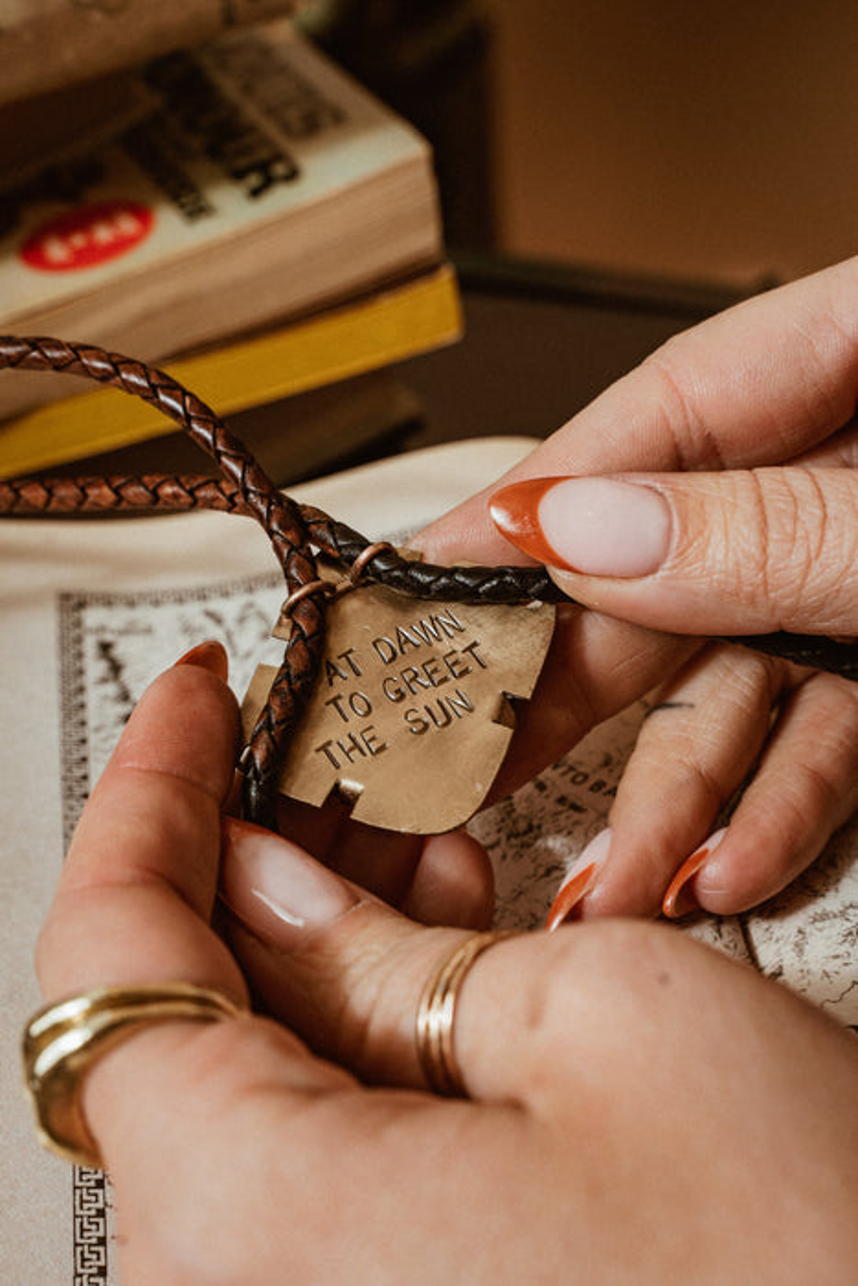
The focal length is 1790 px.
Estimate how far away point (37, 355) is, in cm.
22.4
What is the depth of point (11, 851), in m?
0.23
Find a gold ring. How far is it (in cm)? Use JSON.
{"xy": [89, 1042], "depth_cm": 16.0}
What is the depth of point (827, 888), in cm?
22.2
